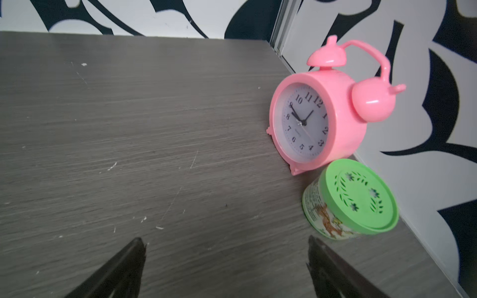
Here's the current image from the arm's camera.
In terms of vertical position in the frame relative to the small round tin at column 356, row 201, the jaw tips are further down.
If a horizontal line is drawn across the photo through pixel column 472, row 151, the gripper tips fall below it.
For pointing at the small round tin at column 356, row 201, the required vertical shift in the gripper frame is down.
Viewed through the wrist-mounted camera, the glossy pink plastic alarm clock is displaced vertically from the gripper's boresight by 0.031 metres up.
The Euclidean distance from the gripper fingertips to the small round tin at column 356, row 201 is 0.130 metres.
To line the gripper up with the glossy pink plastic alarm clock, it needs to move 0.094 metres right.
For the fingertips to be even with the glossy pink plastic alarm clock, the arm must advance 0.118 metres.
